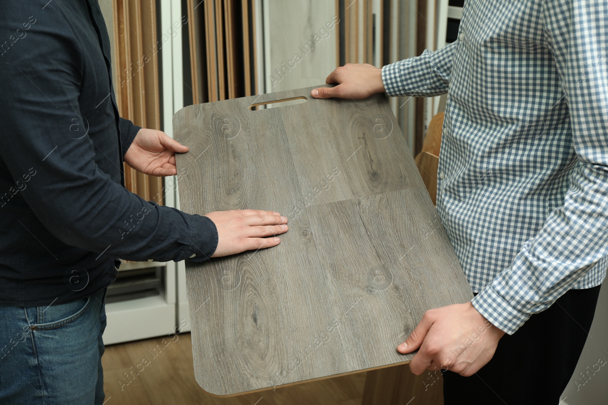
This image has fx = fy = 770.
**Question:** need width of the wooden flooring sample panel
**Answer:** ~0.49 m.

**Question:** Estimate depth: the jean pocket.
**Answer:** ~1.42 m.

